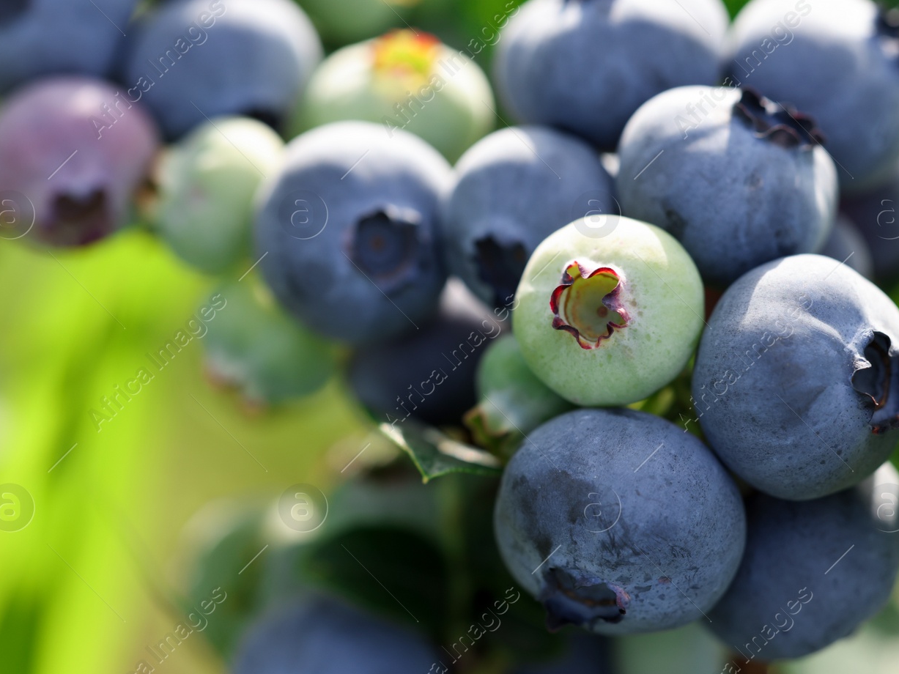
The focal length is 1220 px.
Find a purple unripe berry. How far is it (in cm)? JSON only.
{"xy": [66, 160], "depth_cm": 8.8}
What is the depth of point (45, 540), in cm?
11.4
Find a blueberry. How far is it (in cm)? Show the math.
Position in the image: (619, 521)
Endpoints: (502, 484), (738, 562)
Apparent size = √((738 − 502)² + (562 − 484)²) = 249 px
True size ≈ 1.4 cm
Distance = focal length × true size ÷ apparent size = 1220 × 1.4 ÷ 249 = 6.9 cm
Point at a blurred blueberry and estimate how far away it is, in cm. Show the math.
Position in the image: (354, 232)
Endpoints: (354, 342), (356, 122)
Apparent size = √((356 − 354)² + (342 − 122)²) = 220 px
True size ≈ 1.5 cm
Distance = focal length × true size ÷ apparent size = 1220 × 1.5 ÷ 220 = 8.3 cm
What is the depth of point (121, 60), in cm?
9.4
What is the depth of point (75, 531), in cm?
11.5
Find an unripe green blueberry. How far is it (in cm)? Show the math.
Position in the image: (402, 90)
Endpoints: (311, 81), (494, 100)
Apparent size = √((494 − 311)² + (100 − 81)²) = 184 px
True size ≈ 1.4 cm
Distance = focal length × true size ÷ apparent size = 1220 × 1.4 ÷ 184 = 9.3 cm
